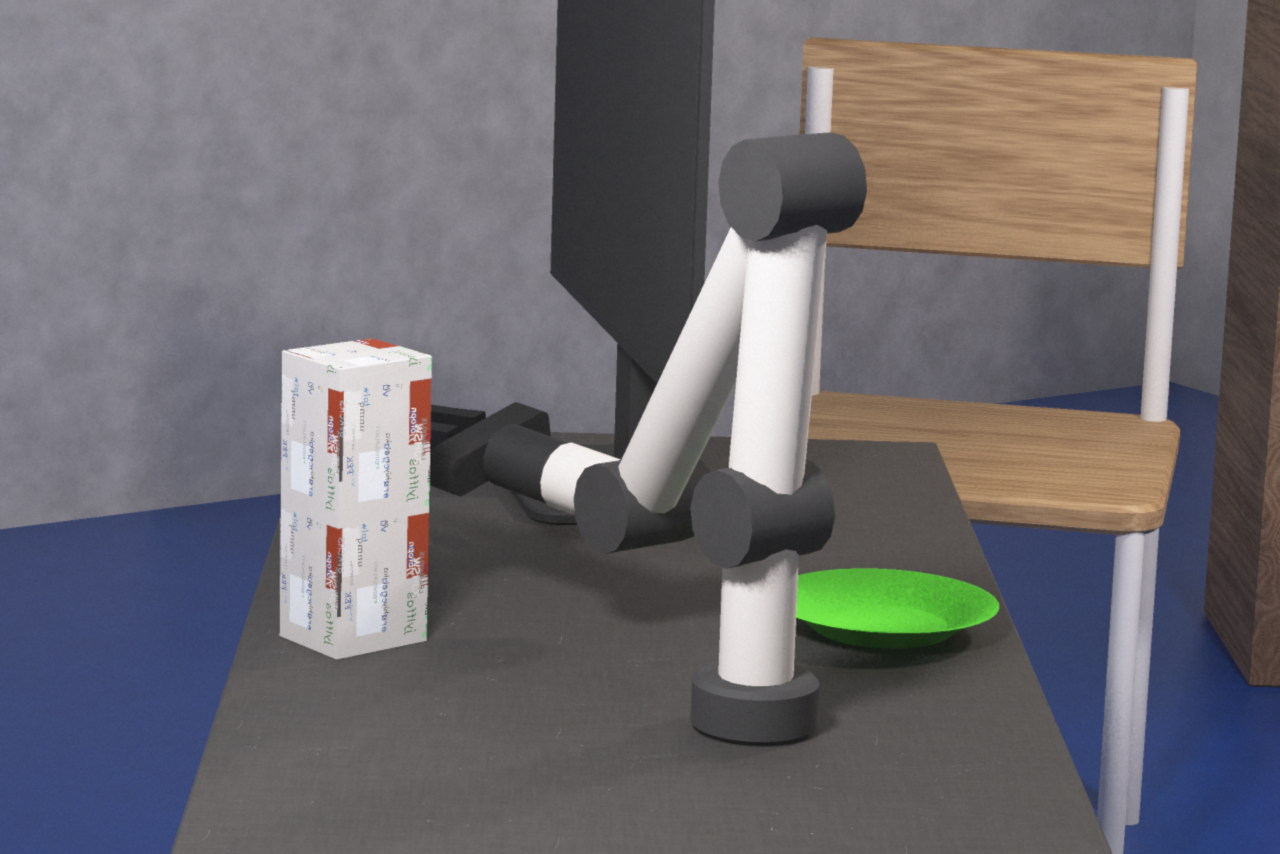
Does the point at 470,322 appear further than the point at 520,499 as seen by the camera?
Yes

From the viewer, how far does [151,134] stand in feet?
16.099

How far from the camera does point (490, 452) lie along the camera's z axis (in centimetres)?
242.4

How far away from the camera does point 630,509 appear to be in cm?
232.6

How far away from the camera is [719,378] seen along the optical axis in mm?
2221

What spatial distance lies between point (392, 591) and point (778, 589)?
12.03 inches

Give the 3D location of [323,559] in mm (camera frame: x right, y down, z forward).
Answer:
(-210, 88, 2308)

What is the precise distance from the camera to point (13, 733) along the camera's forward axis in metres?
4.033

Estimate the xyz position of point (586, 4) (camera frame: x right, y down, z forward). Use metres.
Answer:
(-0.044, -0.345, 2.835)

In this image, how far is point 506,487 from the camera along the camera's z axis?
2.428 meters

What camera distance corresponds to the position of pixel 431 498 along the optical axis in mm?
2736

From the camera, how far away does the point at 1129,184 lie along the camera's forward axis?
3.706m

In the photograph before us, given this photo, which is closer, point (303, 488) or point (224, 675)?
point (303, 488)

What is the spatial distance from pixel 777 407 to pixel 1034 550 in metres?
2.894

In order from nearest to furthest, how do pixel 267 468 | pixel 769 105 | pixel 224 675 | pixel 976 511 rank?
1. pixel 976 511
2. pixel 224 675
3. pixel 267 468
4. pixel 769 105

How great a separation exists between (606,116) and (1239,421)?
190.0cm

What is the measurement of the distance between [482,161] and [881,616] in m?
2.862
